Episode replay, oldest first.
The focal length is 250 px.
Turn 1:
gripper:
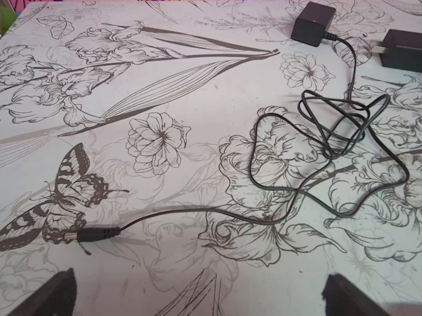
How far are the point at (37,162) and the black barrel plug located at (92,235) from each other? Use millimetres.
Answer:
Around 84 mm, point to point.
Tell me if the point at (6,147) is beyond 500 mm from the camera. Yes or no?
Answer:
No
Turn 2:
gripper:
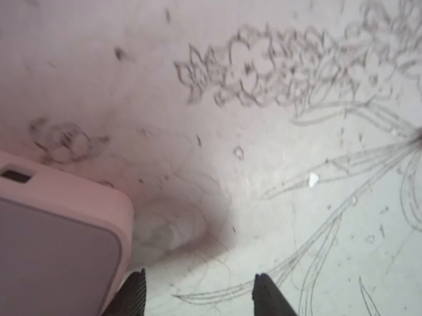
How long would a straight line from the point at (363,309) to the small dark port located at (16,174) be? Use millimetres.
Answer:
The distance is about 171 mm.
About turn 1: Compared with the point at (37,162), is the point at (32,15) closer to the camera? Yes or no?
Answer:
No
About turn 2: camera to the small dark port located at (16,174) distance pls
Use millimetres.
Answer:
Around 75 mm.
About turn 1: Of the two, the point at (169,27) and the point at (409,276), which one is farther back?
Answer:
The point at (169,27) sits farther back.
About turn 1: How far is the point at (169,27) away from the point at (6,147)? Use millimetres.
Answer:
The distance is about 222 mm.
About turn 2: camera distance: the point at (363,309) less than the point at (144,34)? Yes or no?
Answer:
No
